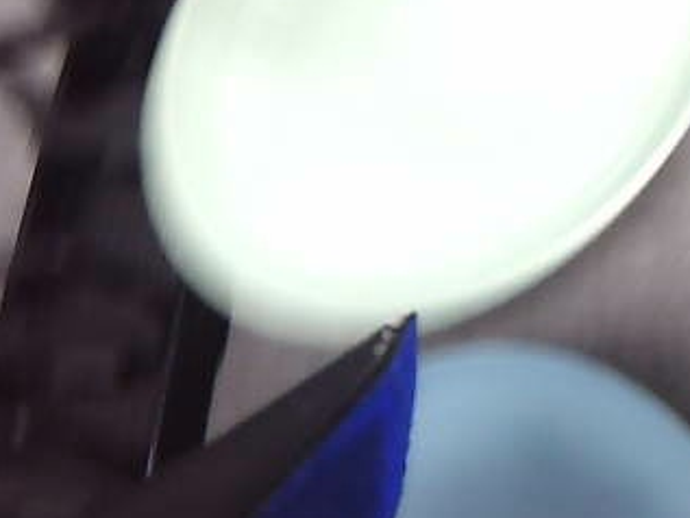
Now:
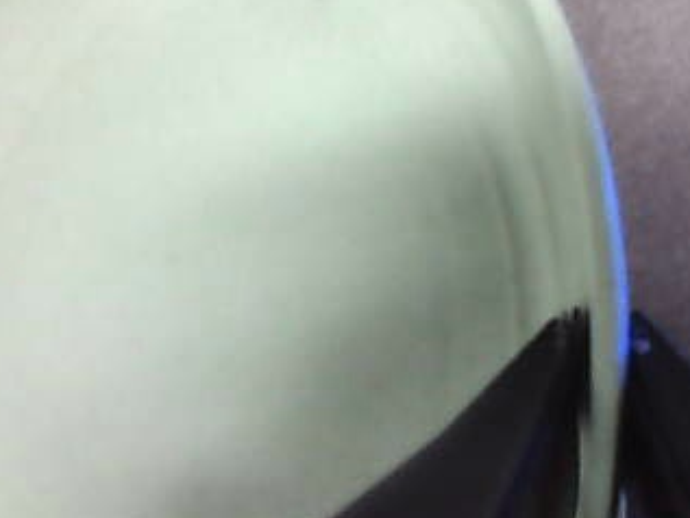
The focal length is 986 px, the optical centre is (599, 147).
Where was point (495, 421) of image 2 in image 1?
on the gripper
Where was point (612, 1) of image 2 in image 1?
out of view
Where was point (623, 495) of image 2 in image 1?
on the gripper
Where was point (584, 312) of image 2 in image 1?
on the gripper
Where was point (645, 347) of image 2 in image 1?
on the gripper
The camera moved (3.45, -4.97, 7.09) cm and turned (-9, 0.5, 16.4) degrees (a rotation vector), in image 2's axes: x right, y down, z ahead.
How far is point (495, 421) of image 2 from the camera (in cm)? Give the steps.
In image 1: it moves with the camera, so can't triangulate
Depth by eye ≈ 9.8 cm
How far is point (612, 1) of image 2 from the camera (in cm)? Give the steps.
In image 1: out of view, so can't triangulate
Depth by eye ≈ 26.6 cm
